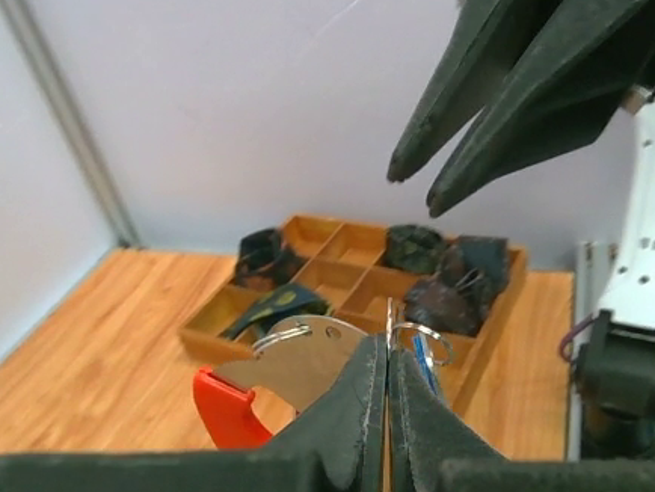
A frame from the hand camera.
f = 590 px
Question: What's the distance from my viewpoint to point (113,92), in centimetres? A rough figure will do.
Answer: 88

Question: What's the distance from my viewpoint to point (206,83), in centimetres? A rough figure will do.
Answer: 82

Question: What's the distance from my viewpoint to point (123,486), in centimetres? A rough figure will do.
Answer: 3

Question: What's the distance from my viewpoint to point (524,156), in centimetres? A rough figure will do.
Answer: 19

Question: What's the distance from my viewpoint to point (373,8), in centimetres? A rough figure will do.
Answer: 68

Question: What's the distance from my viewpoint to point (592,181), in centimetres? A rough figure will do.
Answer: 71

